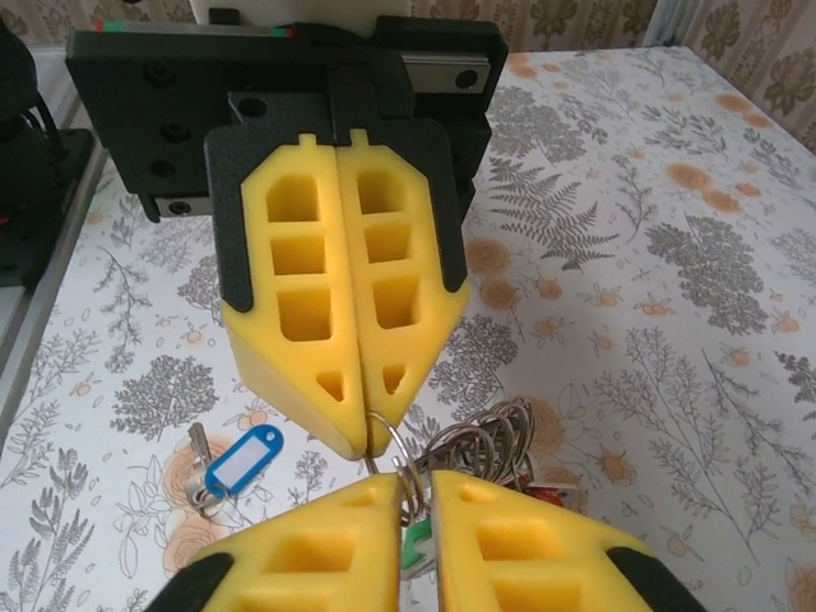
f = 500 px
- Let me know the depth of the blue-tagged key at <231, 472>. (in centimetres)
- 27.8 centimetres
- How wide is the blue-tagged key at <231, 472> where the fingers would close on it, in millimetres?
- 22 millimetres
